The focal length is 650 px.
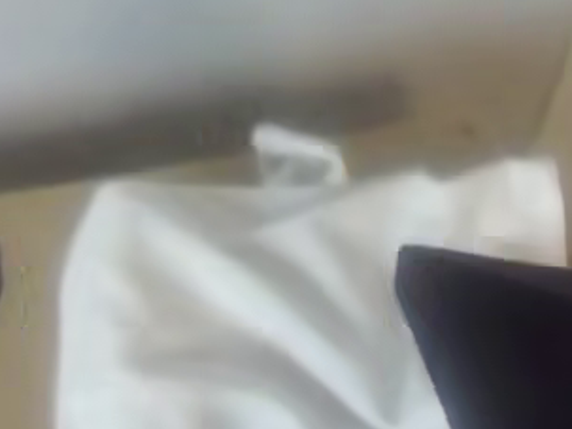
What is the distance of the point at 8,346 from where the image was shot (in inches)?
14.29

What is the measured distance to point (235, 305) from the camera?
328 millimetres

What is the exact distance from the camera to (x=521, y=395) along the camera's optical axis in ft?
0.26

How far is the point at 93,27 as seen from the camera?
56.6 cm

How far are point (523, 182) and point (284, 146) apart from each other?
0.496 feet

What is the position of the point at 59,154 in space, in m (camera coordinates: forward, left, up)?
(0.675, 0.246, 0.062)

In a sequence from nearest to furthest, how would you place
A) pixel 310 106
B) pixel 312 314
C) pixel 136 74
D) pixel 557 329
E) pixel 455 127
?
pixel 557 329 < pixel 312 314 < pixel 455 127 < pixel 136 74 < pixel 310 106

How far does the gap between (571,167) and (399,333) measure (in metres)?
0.78

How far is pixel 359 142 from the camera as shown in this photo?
0.48 metres

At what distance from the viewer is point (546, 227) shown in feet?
1.17

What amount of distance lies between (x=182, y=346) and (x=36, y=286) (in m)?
0.13

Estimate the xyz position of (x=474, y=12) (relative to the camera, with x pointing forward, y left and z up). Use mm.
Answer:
(682, -217, 218)

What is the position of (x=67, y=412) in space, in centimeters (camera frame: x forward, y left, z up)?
(31.1, 10.8, -10.6)

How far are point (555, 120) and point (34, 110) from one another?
2.298 ft

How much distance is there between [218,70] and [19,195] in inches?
11.02

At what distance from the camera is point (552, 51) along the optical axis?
769 mm

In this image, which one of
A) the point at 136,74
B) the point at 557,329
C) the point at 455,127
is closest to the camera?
the point at 557,329

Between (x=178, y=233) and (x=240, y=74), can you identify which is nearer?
(x=178, y=233)

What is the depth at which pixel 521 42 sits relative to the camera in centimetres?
74.1

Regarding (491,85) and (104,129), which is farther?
(491,85)

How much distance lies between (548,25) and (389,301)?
0.55 meters

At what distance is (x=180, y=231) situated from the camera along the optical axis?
13.43 inches

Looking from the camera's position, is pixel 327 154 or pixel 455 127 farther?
pixel 455 127
